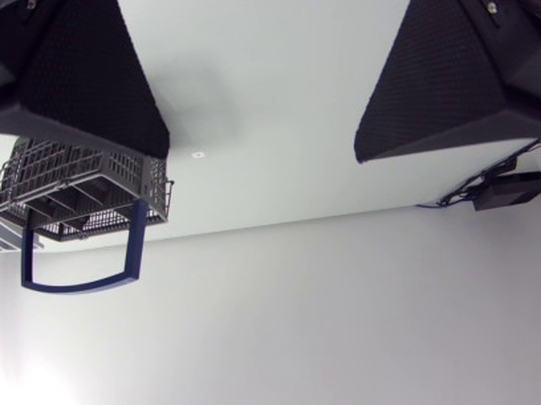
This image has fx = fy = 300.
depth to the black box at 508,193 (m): 0.612
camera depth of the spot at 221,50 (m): 0.284
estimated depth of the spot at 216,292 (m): 0.754
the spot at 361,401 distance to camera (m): 0.603
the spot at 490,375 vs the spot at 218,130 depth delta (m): 0.162
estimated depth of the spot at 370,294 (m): 0.713
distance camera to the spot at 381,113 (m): 0.080
